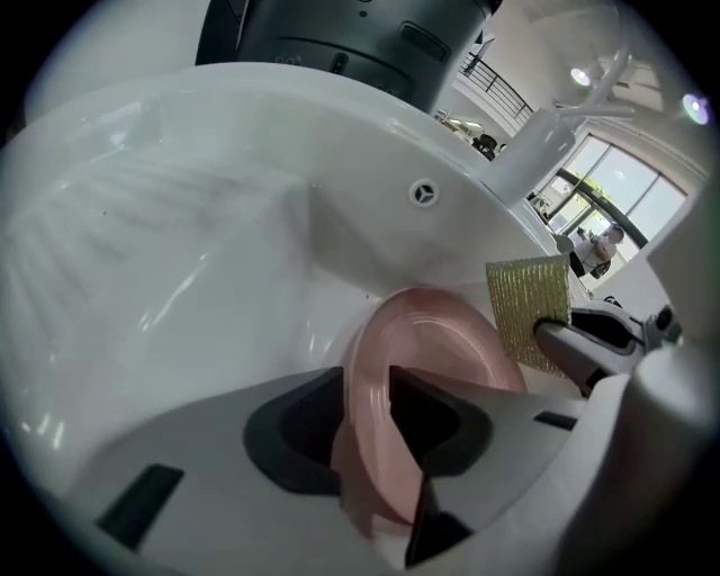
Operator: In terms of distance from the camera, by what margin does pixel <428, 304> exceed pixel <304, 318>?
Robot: Something like 1.3 in.
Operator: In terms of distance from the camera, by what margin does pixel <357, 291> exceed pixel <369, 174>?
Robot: Something like 2.2 in.
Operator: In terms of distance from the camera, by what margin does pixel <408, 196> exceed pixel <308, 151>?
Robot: Something like 1.1 in.
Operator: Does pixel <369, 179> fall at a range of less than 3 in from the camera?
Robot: no
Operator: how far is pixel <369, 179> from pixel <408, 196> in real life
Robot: I'd say 1.5 in.
